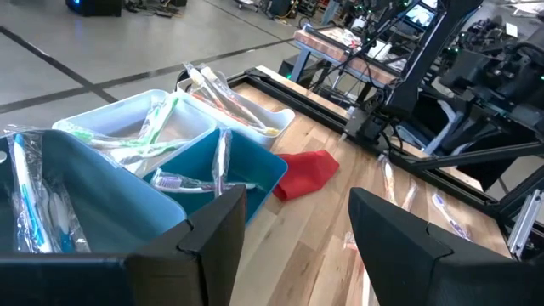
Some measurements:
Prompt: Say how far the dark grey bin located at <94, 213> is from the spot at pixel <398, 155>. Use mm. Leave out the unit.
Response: 645

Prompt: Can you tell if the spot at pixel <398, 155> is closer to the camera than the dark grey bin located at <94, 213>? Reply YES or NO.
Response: NO

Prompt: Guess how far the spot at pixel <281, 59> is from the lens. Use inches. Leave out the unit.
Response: 154.8

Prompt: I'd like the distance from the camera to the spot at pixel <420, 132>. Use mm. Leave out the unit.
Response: 1782

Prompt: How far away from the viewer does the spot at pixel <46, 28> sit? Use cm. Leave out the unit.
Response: 235.8

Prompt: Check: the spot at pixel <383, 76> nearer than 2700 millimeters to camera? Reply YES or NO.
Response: YES

